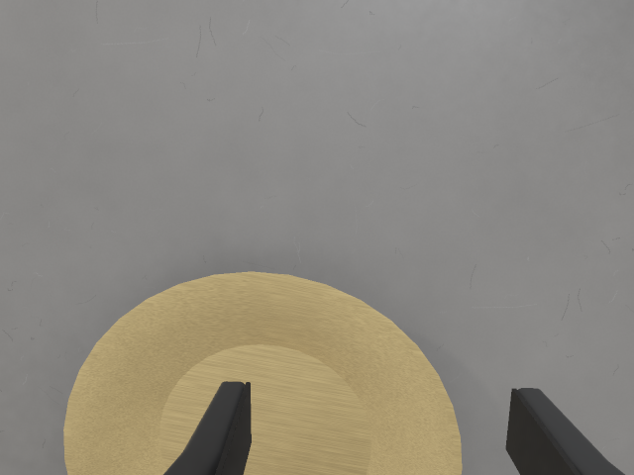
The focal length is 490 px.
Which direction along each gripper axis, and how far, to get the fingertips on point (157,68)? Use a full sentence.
The fingertips need to go 3.5 inches left, 4.0 inches up and 4.2 inches forward.

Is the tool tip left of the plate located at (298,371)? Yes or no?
no

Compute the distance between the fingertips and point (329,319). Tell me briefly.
Estimated at 3.6 inches.

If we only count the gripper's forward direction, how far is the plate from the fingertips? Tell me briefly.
About 4.0 inches along the axis.

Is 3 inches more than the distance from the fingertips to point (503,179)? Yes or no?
no

